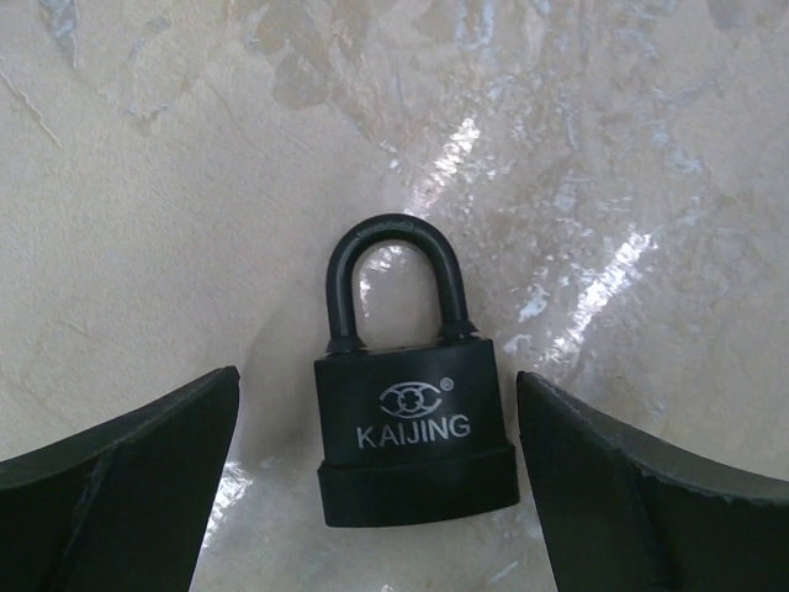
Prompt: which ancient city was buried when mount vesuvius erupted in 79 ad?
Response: pompeii was buried by the eruption, along with nearby towns like herculaneum.

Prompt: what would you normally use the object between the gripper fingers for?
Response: it's used to lock things like gates, lockers or boxes so they stay shut.

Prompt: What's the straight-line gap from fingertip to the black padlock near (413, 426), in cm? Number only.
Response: 2.2

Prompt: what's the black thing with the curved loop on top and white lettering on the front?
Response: a black padlock

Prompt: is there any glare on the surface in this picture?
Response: yes, there are a few bright shiny reflections on the pale surface.

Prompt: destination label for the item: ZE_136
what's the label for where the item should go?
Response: the item should go to ZE_136.

